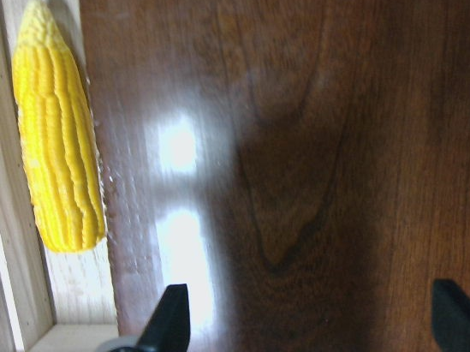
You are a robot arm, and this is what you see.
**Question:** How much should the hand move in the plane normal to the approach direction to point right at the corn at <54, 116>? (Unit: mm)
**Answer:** left: 163 / up: 66

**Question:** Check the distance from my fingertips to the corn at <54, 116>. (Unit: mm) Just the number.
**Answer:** 210

